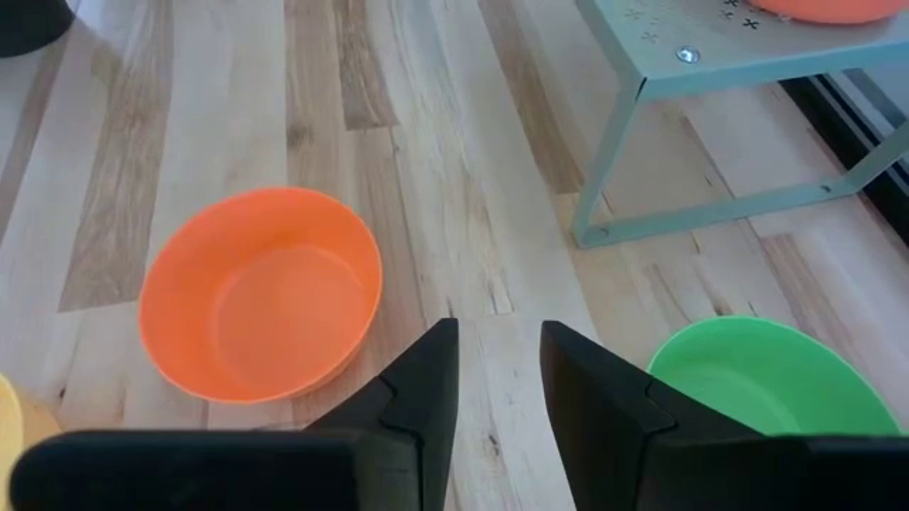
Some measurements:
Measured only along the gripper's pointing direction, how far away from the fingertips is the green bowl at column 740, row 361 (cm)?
10.3 centimeters
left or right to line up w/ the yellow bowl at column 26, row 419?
left
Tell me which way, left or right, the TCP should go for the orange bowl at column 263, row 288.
left
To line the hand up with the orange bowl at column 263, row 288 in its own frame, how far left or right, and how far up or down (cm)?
left: 12.6 centimeters, down: 5.6 centimeters
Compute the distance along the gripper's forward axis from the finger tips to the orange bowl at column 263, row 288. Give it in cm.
15.2 centimeters
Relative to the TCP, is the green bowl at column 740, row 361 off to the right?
yes
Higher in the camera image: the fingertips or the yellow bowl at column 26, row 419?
the fingertips
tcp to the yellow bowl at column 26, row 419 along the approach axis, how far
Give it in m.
0.066 meters
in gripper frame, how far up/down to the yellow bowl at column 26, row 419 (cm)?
down: 8.0 centimeters
